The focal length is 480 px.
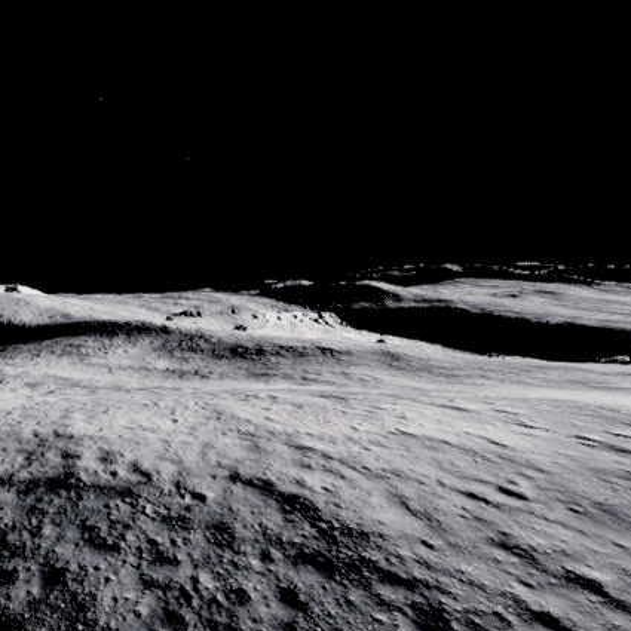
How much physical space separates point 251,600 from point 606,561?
6.77 m

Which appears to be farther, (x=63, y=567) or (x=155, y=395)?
(x=155, y=395)

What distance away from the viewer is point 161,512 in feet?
33.1

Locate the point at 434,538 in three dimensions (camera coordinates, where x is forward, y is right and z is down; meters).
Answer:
(9.91, 2.37, 4.57)

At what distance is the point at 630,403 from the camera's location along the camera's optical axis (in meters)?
29.9

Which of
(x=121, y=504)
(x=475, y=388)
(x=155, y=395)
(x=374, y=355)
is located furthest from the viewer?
(x=374, y=355)

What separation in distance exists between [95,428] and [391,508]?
10236 millimetres

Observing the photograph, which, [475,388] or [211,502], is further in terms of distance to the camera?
[475,388]

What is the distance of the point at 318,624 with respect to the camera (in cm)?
736

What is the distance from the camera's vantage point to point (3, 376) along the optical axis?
1666 inches

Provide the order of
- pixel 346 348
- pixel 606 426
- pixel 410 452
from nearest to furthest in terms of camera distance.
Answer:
pixel 410 452 < pixel 606 426 < pixel 346 348

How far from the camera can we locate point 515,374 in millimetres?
55613

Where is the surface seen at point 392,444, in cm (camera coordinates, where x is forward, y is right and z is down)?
(1534, 237, 416)

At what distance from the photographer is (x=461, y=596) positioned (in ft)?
27.1

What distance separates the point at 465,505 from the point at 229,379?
41478 mm

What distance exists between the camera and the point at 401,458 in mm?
14069

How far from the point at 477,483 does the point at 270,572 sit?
6.50 meters

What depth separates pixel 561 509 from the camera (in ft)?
37.8

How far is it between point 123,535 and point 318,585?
13.2 ft

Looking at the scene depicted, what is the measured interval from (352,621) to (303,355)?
58.5 metres

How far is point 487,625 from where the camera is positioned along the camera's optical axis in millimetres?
7626

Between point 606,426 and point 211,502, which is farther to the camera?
point 606,426

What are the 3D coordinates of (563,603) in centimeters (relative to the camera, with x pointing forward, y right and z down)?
(829, 407, 482)
